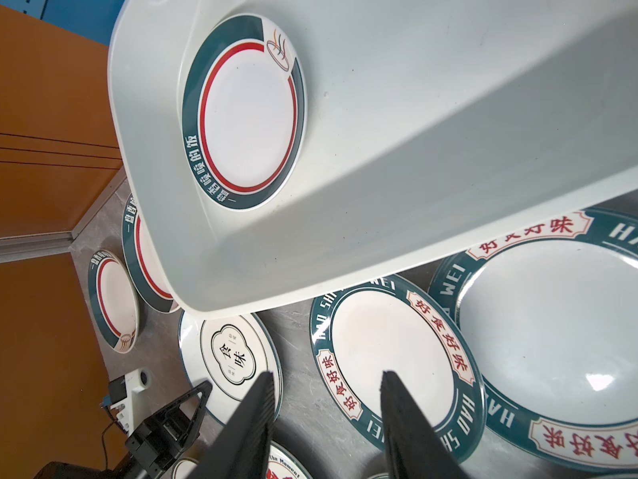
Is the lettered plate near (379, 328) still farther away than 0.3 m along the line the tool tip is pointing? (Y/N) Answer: N
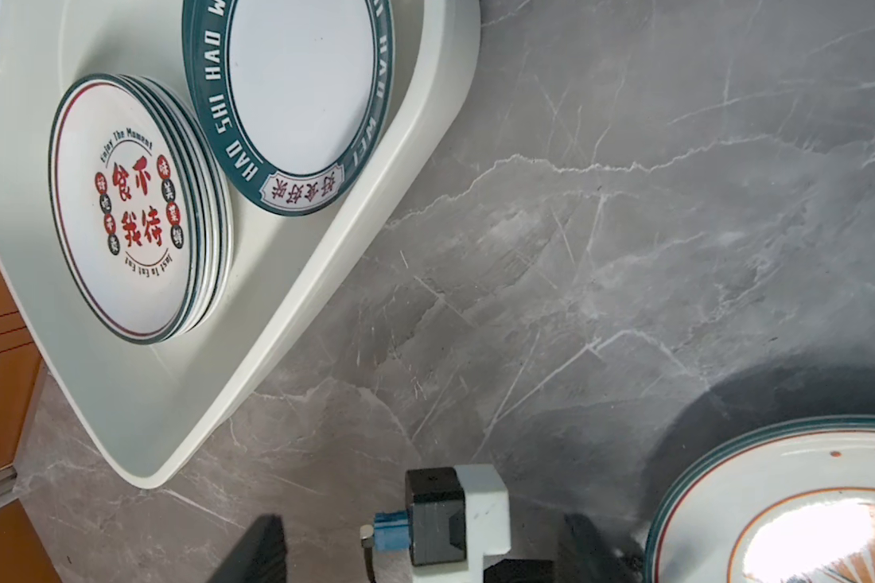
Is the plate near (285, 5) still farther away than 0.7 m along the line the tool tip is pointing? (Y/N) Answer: N
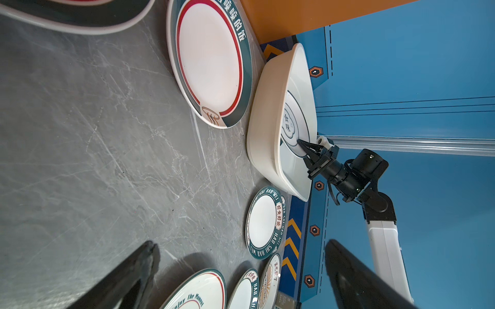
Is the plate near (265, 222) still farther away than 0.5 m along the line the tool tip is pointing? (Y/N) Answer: N
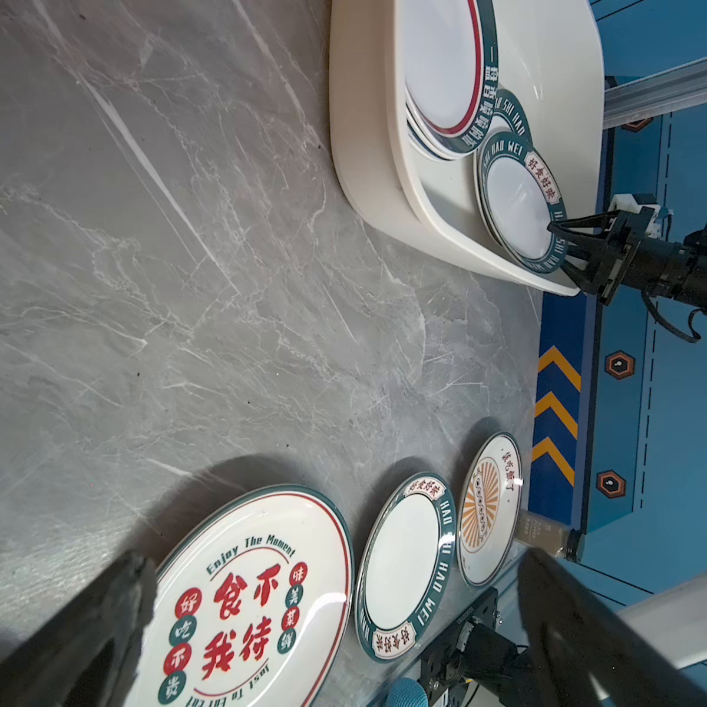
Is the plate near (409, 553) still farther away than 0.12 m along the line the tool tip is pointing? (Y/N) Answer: Y
